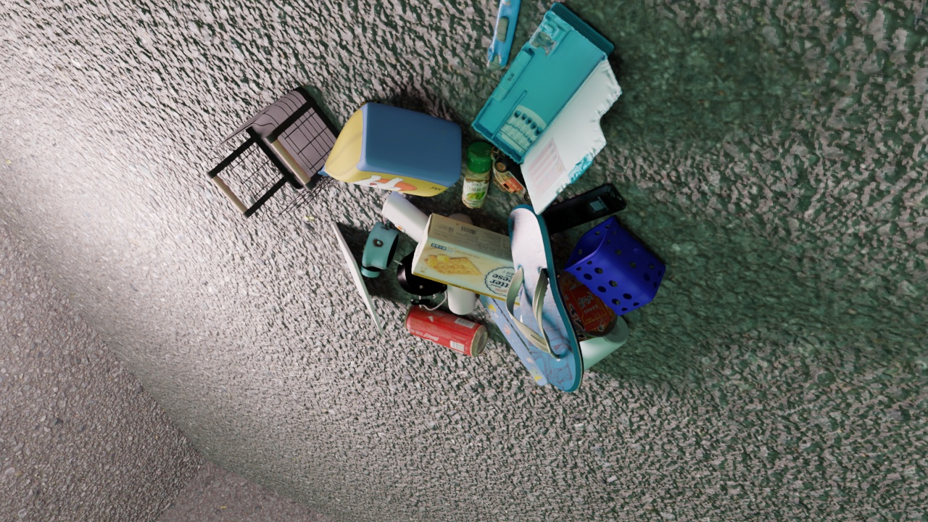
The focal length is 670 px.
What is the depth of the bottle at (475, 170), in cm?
103.1
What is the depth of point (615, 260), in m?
0.95
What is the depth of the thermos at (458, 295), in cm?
119.7
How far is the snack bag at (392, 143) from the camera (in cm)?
102.3
